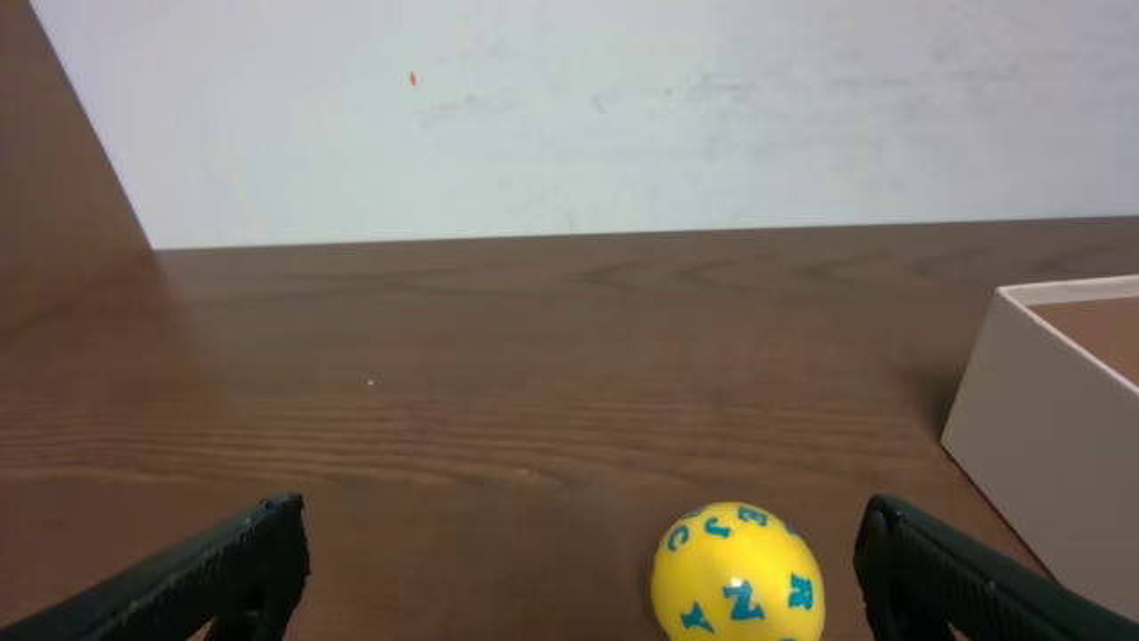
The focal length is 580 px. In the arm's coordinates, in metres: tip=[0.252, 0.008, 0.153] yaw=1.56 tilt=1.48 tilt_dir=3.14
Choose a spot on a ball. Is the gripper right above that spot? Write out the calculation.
Ball: pixel (737, 577)
Going straight down, the gripper lands: below the image
Error right in the image ≈ 0.052 m
Error up in the image ≈ 0.063 m
Image right, in the arm's axes = (cos(yaw), sin(yaw)) = (cos(1.56), sin(1.56)) = (0.011, 1.000)
Image up, in the arm's axes = (-sin(yaw), cos(yaw)) = (-1.000, 0.011)
Move = error right × image right + error up × image up = 0.052 × (0.011, 1.000) + 0.063 × (-1.000, 0.011) = (-0.062, 0.053) m
Goal = tip + move = (0.252, 0.008) + (-0.062, 0.053) = (0.190, 0.061) m
Distance to move = √((-0.062)² + 0.053²) = 0.082 m
Lined up (within 0.02 m)? 0.082 ≥ 0.02, so no
